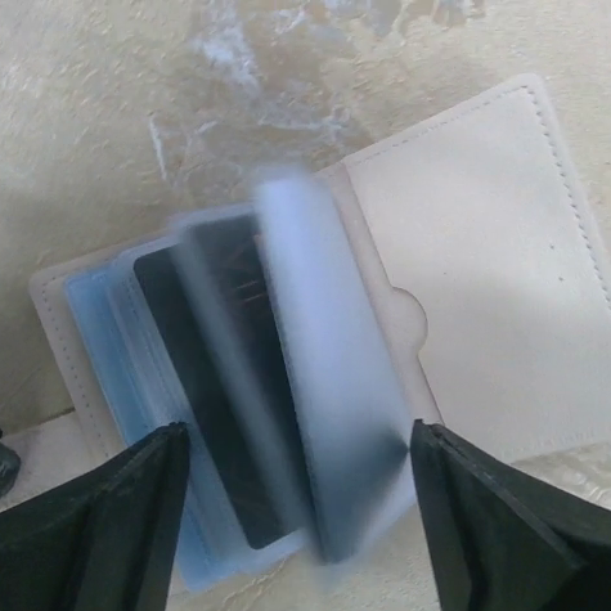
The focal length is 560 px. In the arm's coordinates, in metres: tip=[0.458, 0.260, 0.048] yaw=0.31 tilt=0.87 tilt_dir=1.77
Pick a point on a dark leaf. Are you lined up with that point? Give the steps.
Dark leaf: pixel (219, 386)
Where the gripper would land if it went straight down: (300, 452)
Offset right in the picture ≈ -0.021 m
Offset up in the picture ≈ 0.017 m
Picture right, in the arm's axes = (cos(yaw), sin(yaw)) = (cos(0.31), sin(0.31)) = (0.952, 0.305)
Picture up, in the arm's axes = (-sin(yaw), cos(yaw)) = (-0.305, 0.952)
Move = offset right · picture right + offset up · picture up = -0.021 · (0.952, 0.305) + 0.017 · (-0.305, 0.952) = (-0.025, 0.010) m
New position = tip + move = (0.458, 0.260) + (-0.025, 0.010) = (0.433, 0.270) m
Distance to move = √((-0.025)² + 0.010²) = 0.027 m
Lined up (within 0.02 m)? 0.027 ≥ 0.02, so no
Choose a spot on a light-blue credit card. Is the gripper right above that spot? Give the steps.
Light-blue credit card: pixel (332, 410)
Where the gripper would land if it went straight down: (300, 452)
Offset right in the picture ≈ 0.006 m
Offset up in the picture ≈ 0.012 m
Picture right, in the arm's axes = (cos(yaw), sin(yaw)) = (cos(0.31), sin(0.31)) = (0.952, 0.305)
Picture up, in the arm's axes = (-sin(yaw), cos(yaw)) = (-0.305, 0.952)
Move = offset right · picture right + offset up · picture up = 0.006 · (0.952, 0.305) + 0.012 · (-0.305, 0.952) = (0.002, 0.013) m
New position = tip + move = (0.458, 0.260) + (0.002, 0.013) = (0.460, 0.273) m
Distance to move = √(0.002² + 0.013²) = 0.013 m
Lined up (within 0.02 m)? 0.013 < 0.02, so yes
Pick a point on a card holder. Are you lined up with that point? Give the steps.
Card holder: pixel (502, 297)
Where the gripper would land if it went straight down: (300, 452)
Offset right in the picture ≈ 0.072 m
Offset up in the picture ≈ 0.046 m
Picture right, in the arm's axes = (cos(yaw), sin(yaw)) = (cos(0.31), sin(0.31)) = (0.952, 0.305)
Picture up, in the arm's axes = (-sin(yaw), cos(yaw)) = (-0.305, 0.952)
Move = offset right · picture right + offset up · picture up = 0.072 · (0.952, 0.305) + 0.046 · (-0.305, 0.952) = (0.055, 0.066) m
New position = tip + move = (0.458, 0.260) + (0.055, 0.066) = (0.513, 0.326) m
Distance to move = √(0.055² + 0.066²) = 0.086 m
Lined up (within 0.02 m)? 0.086 ≥ 0.02, so no
